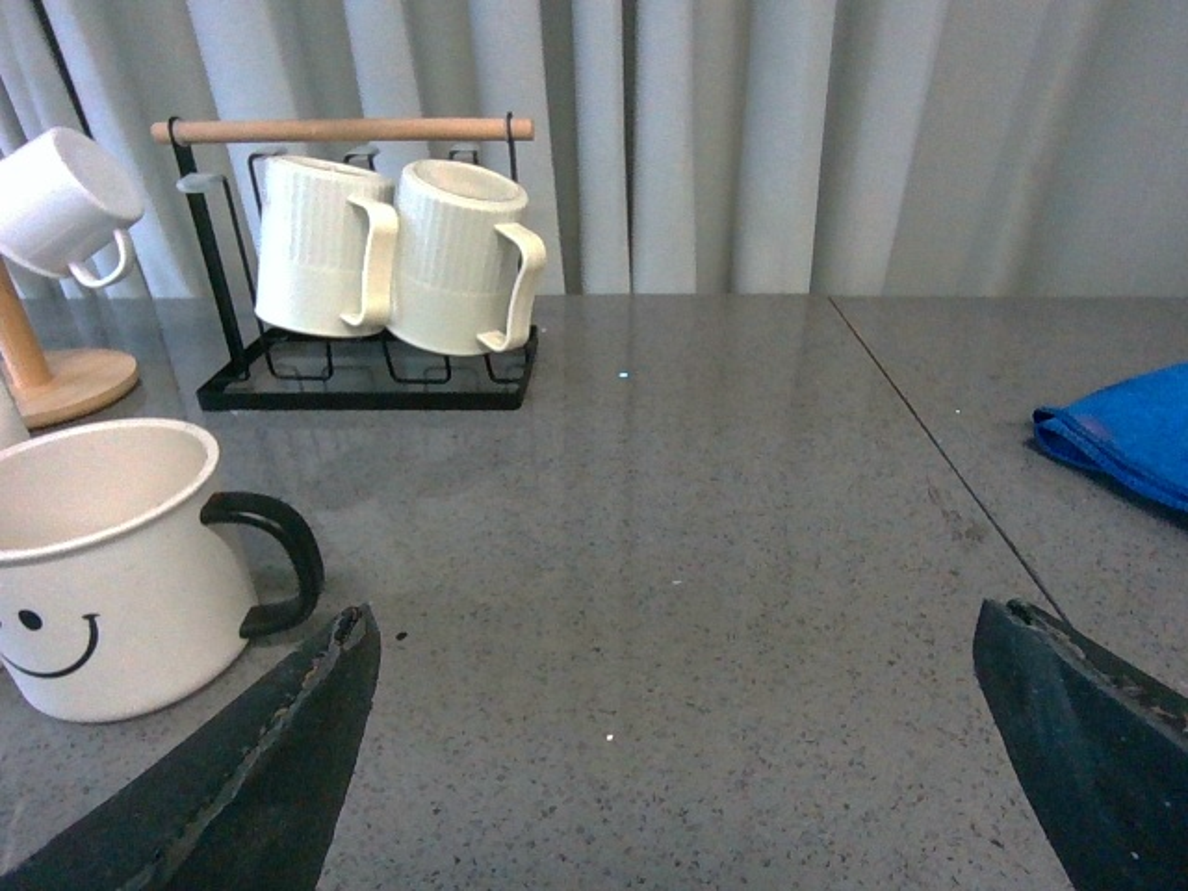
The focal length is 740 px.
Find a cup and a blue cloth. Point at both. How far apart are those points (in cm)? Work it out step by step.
Cup: at (117, 563), depth ≈ 24.7 cm
Blue cloth: at (1123, 437), depth ≈ 41.2 cm
Difference in the image plane ≈ 46.1 cm
Depth difference = 41.2 − 24.7 = 16.5 cm
Total distance = √(difference in the image plane² + depth difference²) = √(46.1² + 16.5²) = 49.0 cm
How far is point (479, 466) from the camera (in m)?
0.443
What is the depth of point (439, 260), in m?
0.433
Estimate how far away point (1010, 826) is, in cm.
24.1
